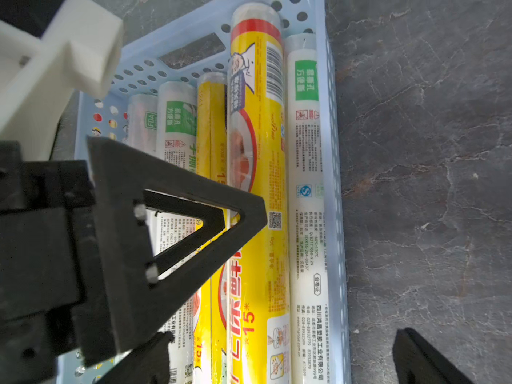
The white green-print roll near (307, 196): how far in front of the fingers, along the direction the hand points? Reply in plain English.
That'd be 10.1 centimetres.
Q: in the gripper frame, how should the end effector translate to align with the white green-print roll near (307, 196)? Reply in plain English.
Translate 1.9 centimetres right and 1.8 centimetres up.
